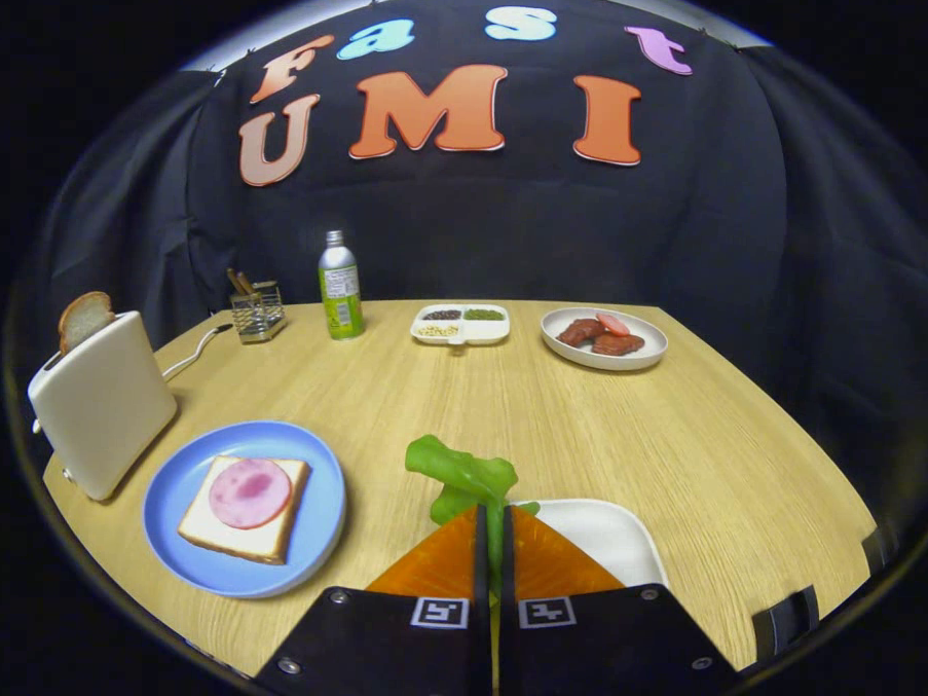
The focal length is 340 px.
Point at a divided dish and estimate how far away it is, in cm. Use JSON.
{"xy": [459, 325], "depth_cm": 55.6}
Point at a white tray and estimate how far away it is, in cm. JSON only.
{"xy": [617, 533], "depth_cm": 20.5}
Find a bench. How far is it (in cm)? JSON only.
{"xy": [703, 441], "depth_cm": 30.4}
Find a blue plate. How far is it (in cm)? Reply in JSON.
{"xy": [321, 503], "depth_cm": 21.8}
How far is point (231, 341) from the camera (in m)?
0.513
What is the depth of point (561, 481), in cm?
26.3
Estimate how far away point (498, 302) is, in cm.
73.3
